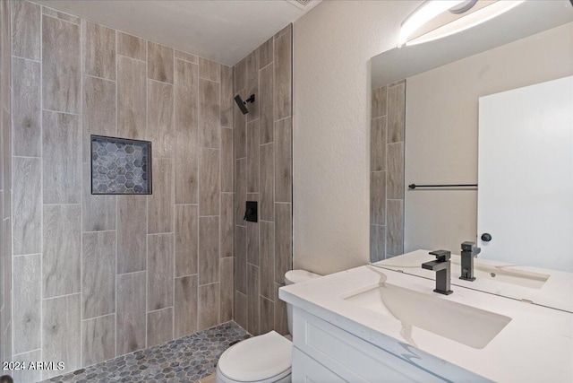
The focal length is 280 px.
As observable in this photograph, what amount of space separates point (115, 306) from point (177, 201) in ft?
2.82

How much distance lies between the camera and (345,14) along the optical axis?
1521mm

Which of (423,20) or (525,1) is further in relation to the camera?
(423,20)

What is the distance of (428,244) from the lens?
123 centimetres

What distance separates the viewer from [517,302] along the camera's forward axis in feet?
3.04

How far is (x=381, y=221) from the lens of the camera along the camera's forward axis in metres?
1.39

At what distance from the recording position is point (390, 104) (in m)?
1.36

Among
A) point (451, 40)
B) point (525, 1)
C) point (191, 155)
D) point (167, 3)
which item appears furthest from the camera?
point (191, 155)

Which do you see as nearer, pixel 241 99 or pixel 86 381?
pixel 86 381

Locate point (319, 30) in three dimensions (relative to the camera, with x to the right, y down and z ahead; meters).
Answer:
(0.20, -0.97, 1.68)

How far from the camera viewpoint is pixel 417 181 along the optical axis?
126 cm

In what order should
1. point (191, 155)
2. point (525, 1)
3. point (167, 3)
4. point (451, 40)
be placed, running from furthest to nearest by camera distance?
point (191, 155), point (167, 3), point (451, 40), point (525, 1)

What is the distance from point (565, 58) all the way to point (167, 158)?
89.0 inches

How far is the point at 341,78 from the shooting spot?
155 cm

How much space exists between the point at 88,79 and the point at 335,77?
1.66 meters

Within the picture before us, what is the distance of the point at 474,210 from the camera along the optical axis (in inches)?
42.3

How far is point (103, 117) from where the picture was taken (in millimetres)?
1951

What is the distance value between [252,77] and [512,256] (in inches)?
80.9

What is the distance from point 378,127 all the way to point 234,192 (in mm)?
1540

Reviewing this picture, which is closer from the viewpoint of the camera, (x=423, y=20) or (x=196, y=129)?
(x=423, y=20)

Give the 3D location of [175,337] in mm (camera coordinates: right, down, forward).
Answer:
(-897, 1175, 2248)

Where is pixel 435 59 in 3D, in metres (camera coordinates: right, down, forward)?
(0.64, -0.57, 1.20)

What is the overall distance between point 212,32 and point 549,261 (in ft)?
7.38
